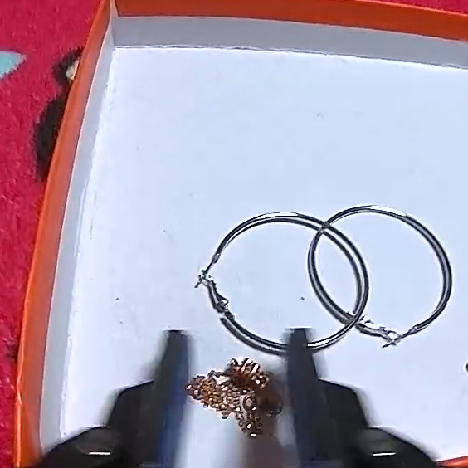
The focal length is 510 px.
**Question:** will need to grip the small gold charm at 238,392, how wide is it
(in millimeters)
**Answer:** Roughly 23 millimeters.

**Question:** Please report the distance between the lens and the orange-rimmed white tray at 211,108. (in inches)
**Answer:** About 8.0 inches.

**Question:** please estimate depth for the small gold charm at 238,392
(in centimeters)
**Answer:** Around 13.8 centimeters.

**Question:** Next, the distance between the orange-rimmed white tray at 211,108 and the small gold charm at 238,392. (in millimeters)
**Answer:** About 115 millimeters, straight-line.

